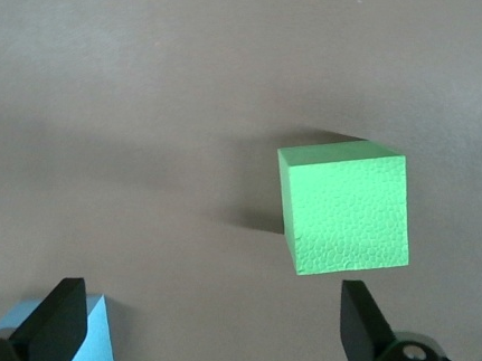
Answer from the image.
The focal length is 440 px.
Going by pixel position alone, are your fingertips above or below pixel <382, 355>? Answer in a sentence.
In the 2D image, the fingertips are above pixel <382, 355>.
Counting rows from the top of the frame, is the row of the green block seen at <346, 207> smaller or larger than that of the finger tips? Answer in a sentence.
The row number is smaller for the green block seen at <346, 207>.
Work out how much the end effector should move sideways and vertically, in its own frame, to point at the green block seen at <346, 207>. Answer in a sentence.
It's 0.065 m to the right and 0.022 m up.
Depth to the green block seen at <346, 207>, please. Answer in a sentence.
The depth is 0.225 m.
